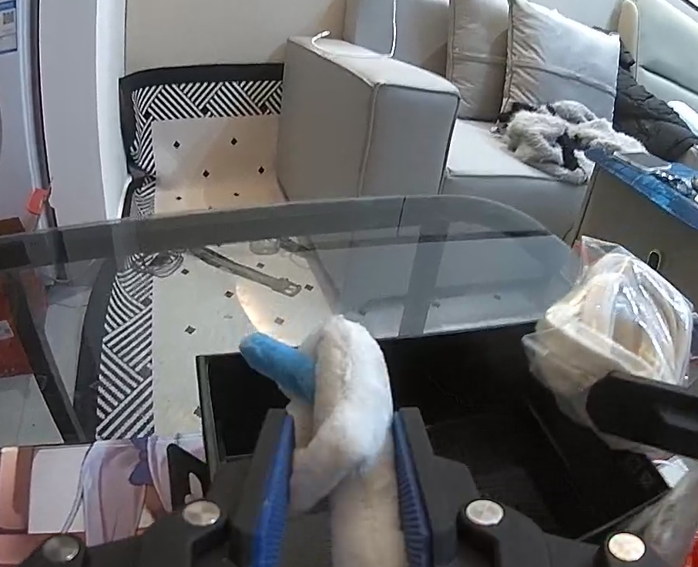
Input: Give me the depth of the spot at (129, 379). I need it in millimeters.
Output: around 280 mm
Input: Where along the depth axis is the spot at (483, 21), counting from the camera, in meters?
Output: around 1.247 m
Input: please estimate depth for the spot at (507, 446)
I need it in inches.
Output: around 9.5 in
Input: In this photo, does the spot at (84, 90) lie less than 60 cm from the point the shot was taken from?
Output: no
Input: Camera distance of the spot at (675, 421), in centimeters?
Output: around 10.1 cm
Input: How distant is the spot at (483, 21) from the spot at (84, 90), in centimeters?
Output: around 112.2 cm
